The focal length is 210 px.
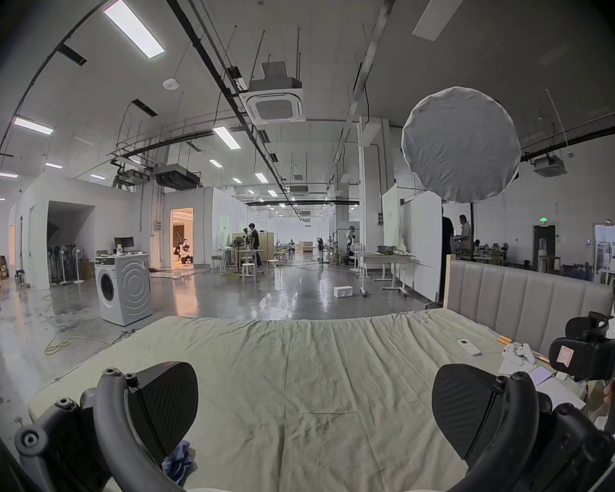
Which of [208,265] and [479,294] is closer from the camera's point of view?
[479,294]

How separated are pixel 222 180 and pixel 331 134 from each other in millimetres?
4722

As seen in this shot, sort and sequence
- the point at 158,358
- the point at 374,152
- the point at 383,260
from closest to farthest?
1. the point at 158,358
2. the point at 383,260
3. the point at 374,152

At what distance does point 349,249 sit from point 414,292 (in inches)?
160.52

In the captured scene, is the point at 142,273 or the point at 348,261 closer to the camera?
the point at 142,273

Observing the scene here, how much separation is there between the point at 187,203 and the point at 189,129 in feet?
8.96

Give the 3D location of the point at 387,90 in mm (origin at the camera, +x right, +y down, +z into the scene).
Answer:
(2146, -4375, 4587)

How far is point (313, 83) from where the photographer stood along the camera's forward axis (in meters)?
4.70

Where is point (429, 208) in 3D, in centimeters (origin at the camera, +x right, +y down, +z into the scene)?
(194.4, -63.1, 302.1)

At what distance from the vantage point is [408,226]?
12.940 ft

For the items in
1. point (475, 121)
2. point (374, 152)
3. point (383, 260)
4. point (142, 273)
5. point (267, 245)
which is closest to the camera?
point (475, 121)

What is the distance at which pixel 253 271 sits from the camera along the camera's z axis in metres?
5.22

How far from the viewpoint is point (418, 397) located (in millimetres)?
474

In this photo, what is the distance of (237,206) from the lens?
26.381 feet

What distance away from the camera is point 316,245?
792.4cm

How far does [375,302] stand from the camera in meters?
3.13

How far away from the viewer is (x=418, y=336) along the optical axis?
88.7cm

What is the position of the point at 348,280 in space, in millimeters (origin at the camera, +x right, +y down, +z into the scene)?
(1013, 840, 5134)

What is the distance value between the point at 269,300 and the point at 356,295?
1.52m

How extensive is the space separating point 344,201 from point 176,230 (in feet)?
21.62

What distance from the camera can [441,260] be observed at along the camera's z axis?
264.6 cm

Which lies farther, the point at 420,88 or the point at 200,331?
the point at 420,88

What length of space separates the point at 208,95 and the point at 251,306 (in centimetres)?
577.6
